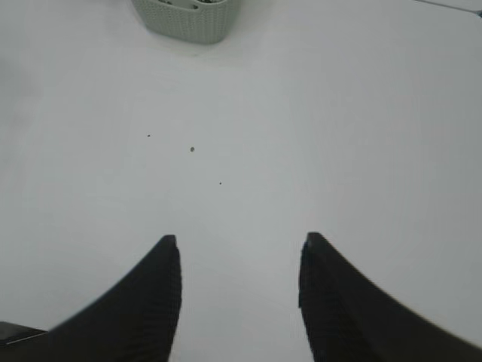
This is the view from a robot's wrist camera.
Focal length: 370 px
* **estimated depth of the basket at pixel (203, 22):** 47.9 cm
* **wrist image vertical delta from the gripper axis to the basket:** Up by 4.5 cm
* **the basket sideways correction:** Left by 3.8 cm
